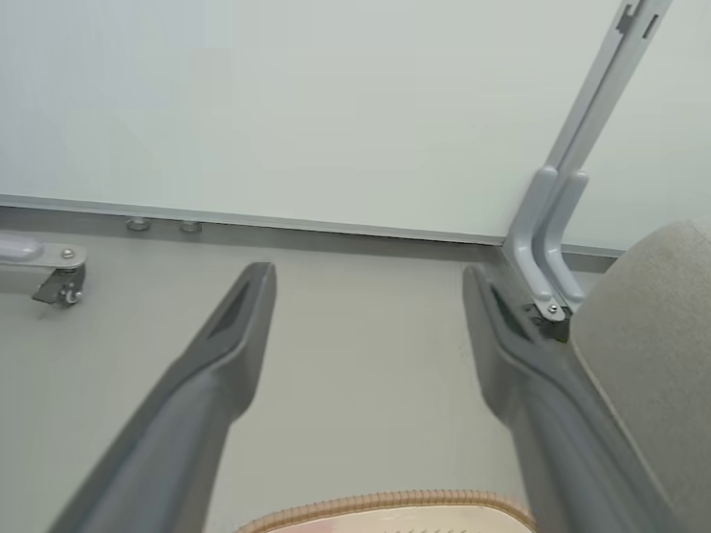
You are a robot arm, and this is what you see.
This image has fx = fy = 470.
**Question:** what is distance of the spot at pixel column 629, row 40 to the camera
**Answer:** Approximately 68.9 centimetres

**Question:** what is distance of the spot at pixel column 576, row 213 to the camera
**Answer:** Approximately 88.3 centimetres

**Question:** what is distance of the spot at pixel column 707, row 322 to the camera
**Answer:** Approximately 46.2 centimetres

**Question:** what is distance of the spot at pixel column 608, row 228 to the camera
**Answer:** Approximately 91.9 centimetres

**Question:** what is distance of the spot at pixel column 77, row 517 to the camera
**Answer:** Approximately 5.6 centimetres

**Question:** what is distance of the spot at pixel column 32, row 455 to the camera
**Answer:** Approximately 50.4 centimetres

